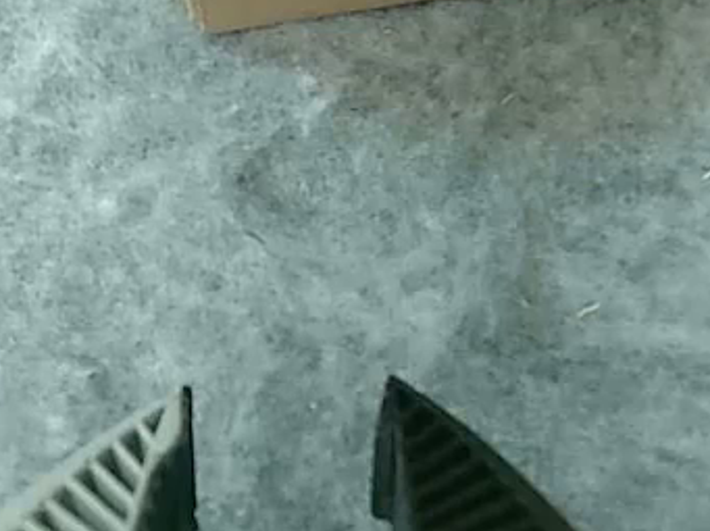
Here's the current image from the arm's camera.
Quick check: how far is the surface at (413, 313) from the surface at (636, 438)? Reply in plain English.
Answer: Estimated: 0.043 metres.
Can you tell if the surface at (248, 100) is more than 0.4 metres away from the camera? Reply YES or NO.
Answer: NO
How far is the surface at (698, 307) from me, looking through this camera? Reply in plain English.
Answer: 0.168 metres, roughly.
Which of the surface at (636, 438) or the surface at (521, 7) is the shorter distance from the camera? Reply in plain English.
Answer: The surface at (636, 438) is closer.
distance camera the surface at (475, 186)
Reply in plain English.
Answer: Looks like 0.175 metres.
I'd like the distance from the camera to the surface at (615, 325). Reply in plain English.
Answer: Roughly 0.166 metres.
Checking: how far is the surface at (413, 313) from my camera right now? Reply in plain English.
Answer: Maybe 0.166 metres.
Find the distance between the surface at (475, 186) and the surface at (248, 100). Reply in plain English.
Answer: It's about 0.046 metres.
